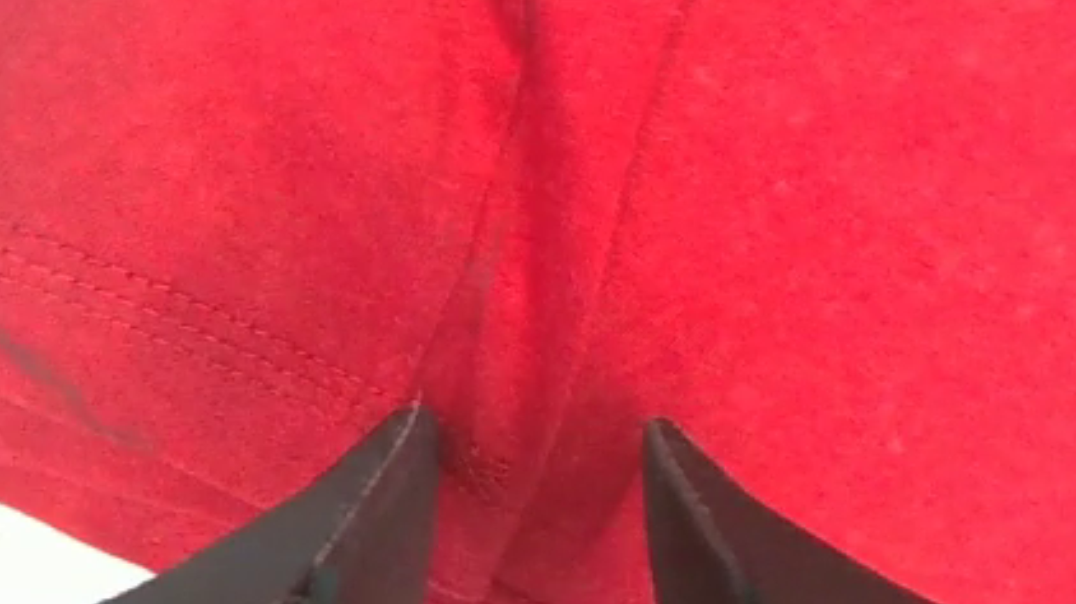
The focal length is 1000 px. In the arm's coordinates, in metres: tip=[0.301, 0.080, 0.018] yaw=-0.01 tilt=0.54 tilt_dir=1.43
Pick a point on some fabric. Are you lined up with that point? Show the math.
Fabric: at (852, 85)
Where the gripper would land: (531, 429)
Error right in the image ≈ 0.045 m
Error up in the image ≈ 0.050 m
Image right, in the arm's axes = (cos(yaw), sin(yaw)) = (cos(-0.01), sin(-0.01)) = (1.000, -0.010)
Image up, in the arm's axes = (-sin(yaw), cos(yaw)) = (0.010, 1.000)
Move = error right * image right + error up * image up = 0.045 * (1.000, -0.010) + 0.050 * (0.010, 1.000) = (0.045, 0.050) m
Target = tip + move = (0.301, 0.080) + (0.045, 0.050) = (0.346, 0.130) m
Length of the move = sqrt(0.045^2 + 0.050^2) = 0.067 m
Lined up (within 0.02 m)? 0.067 >= 0.02, so no
